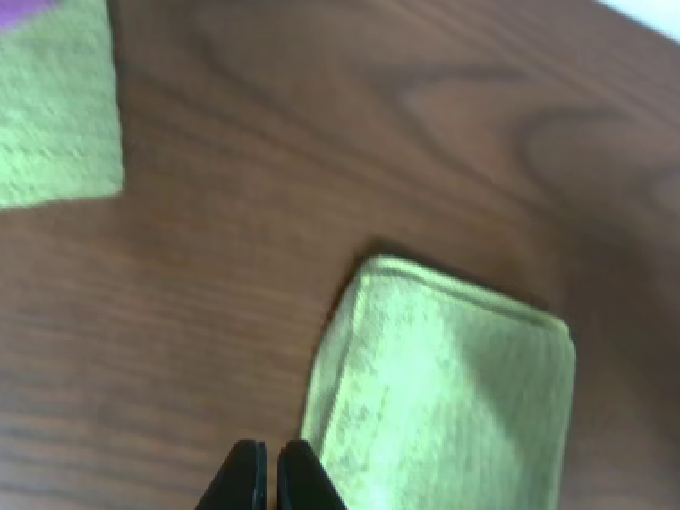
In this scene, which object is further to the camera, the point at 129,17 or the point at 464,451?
the point at 464,451

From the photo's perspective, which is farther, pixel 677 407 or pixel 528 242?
pixel 677 407

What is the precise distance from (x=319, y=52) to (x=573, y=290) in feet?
0.674

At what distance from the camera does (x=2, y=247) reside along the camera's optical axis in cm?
21.1

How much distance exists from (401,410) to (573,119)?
211 millimetres

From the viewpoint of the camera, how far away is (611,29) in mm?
387

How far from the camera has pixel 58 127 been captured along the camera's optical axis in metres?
0.197

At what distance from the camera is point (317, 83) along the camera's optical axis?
28.2 centimetres

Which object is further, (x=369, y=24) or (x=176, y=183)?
(x=369, y=24)

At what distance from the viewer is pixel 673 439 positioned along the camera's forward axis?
0.404m

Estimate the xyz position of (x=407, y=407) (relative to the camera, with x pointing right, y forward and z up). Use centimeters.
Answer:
(3.0, 27.7, -7.1)

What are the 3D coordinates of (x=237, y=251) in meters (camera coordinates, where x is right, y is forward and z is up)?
(-0.047, 0.259, 0.002)

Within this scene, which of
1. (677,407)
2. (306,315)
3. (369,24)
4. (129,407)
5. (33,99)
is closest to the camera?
(33,99)

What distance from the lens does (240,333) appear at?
0.847 ft

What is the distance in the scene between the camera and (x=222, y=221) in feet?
0.840

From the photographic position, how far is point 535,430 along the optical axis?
310mm

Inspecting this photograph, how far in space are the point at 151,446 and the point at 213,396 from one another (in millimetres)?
34

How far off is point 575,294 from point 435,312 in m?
0.120

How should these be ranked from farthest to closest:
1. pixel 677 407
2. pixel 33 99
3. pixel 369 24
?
pixel 677 407
pixel 369 24
pixel 33 99

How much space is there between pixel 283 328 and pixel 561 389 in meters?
0.155

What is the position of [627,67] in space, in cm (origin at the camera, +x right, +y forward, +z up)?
(18.1, 39.4, 11.9)

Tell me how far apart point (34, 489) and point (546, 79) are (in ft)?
1.119

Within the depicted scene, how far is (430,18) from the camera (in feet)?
1.040
